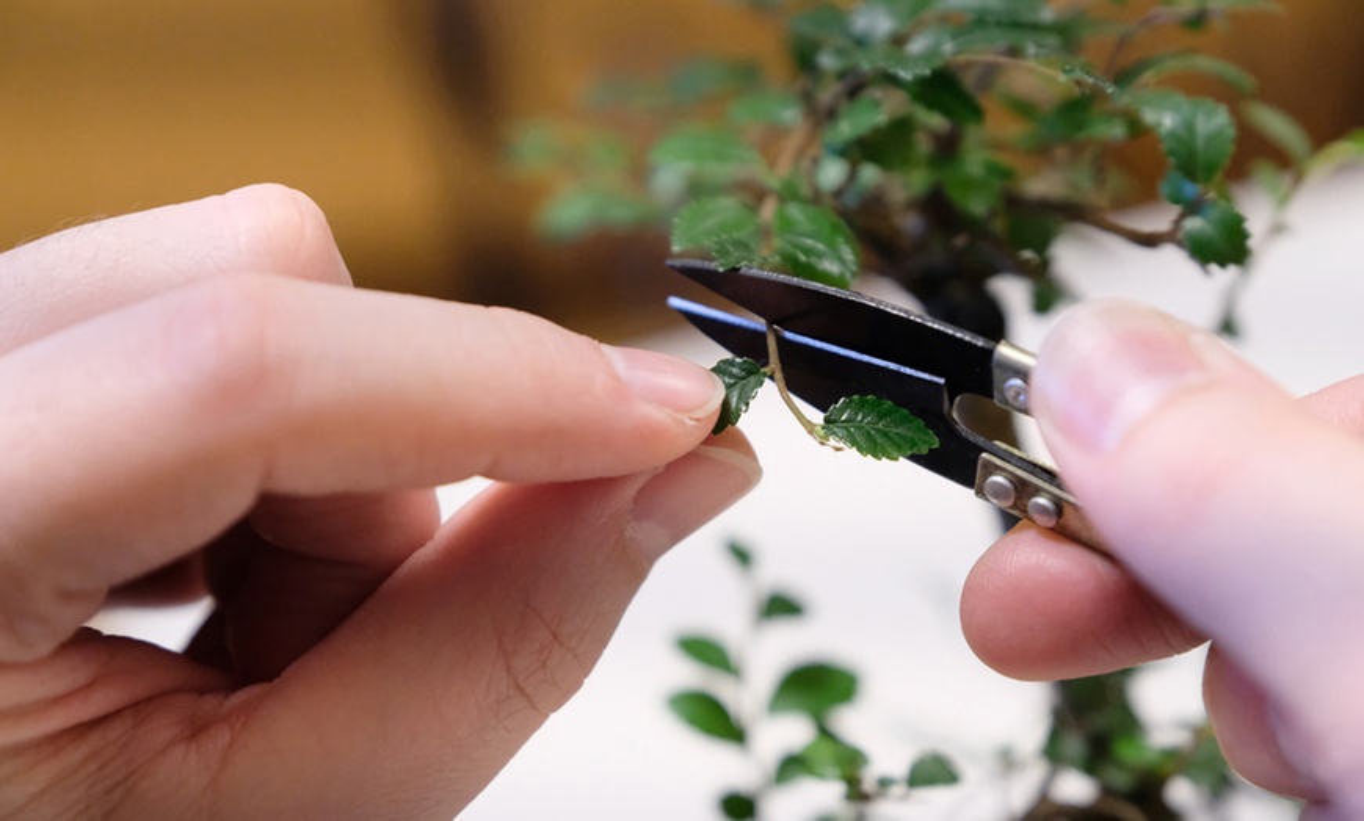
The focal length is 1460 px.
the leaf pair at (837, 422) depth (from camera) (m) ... 0.146
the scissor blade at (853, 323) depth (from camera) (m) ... 0.152
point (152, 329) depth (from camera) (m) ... 0.125
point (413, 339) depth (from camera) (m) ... 0.130
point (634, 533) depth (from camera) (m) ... 0.160
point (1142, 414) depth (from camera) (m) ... 0.131
